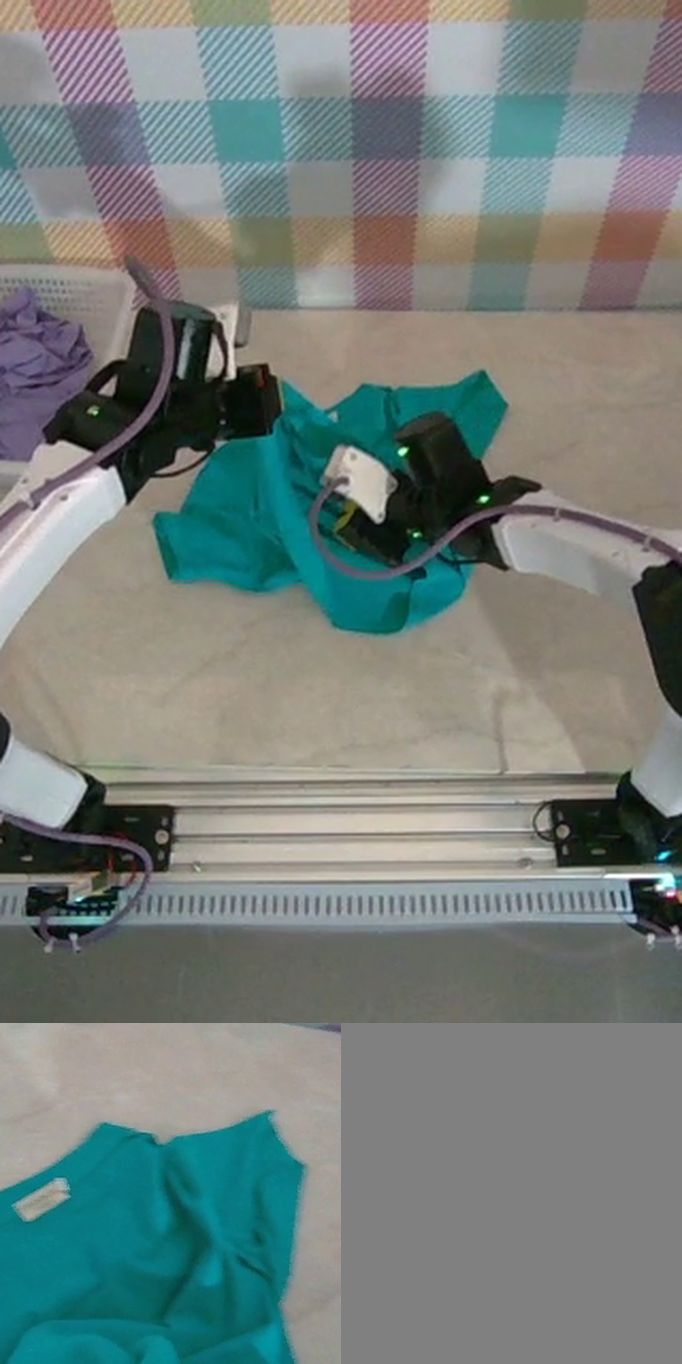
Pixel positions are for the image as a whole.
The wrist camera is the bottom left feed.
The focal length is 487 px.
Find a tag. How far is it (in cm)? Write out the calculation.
Pixel: (42, 1198)
Opposite edges: (18, 1215), (68, 1185)
Size in pixels = sqrt((68 - 18)**2 + (1215 - 1185)**2) = 58 px
Real size ~ 4.6 cm
Depth = focal length * real size / size in pixels = 487 * 4.6 / 58 = 38.6 cm
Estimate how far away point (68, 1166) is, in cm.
38.5
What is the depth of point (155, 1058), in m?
0.464
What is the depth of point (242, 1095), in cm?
49.4
